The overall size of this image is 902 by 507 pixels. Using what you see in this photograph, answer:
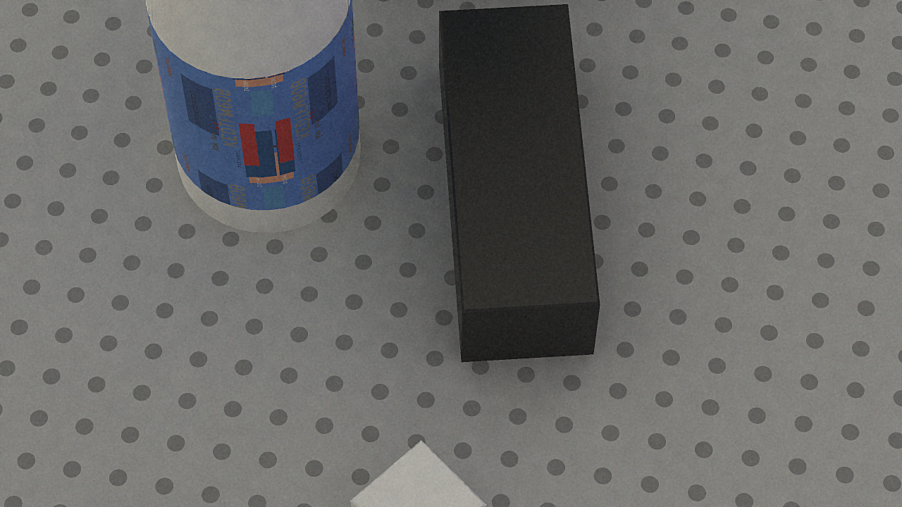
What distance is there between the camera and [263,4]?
0.660 m

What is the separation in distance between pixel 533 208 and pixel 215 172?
0.098m

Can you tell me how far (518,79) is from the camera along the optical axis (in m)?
0.747

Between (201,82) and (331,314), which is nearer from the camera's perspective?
(201,82)

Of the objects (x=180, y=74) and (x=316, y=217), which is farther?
(x=316, y=217)

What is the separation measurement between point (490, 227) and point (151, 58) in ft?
0.466

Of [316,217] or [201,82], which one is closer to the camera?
[201,82]

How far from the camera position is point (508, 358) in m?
0.740

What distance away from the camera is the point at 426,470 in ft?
2.279

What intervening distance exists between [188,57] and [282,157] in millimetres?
55

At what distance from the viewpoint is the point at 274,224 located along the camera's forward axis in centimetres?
75.7

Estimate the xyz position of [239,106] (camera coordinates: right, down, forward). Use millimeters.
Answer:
(-61, -42, 694)

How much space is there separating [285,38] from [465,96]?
0.302 feet

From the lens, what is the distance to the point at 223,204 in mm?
751

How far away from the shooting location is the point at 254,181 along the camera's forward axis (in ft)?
2.403

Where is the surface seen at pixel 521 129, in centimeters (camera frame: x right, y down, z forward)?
(2.2, -3.8, 73.9)

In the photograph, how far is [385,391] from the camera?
736 mm
